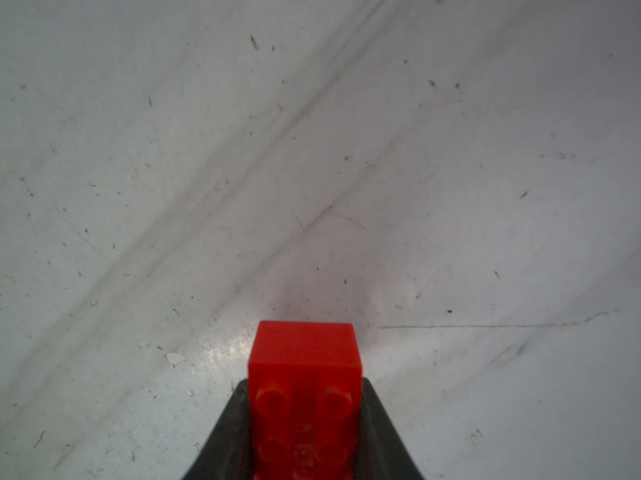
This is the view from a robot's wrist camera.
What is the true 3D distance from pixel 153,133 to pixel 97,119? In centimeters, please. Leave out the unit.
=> 2.2
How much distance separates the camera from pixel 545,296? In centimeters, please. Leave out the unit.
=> 11.7
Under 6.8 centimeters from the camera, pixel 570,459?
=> No.
